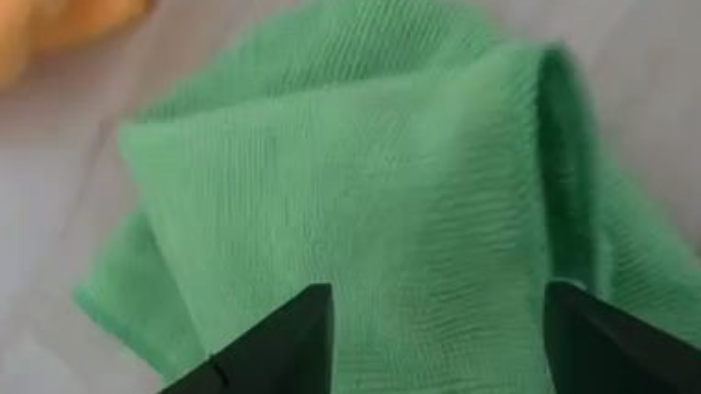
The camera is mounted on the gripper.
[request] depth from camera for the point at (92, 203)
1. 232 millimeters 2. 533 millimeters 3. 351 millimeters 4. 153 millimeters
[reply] 1
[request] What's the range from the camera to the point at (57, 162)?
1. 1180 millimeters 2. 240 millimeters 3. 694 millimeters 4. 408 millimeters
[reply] 2
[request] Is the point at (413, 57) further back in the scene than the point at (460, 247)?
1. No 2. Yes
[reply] 2
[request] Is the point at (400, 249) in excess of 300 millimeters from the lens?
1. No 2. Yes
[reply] 1
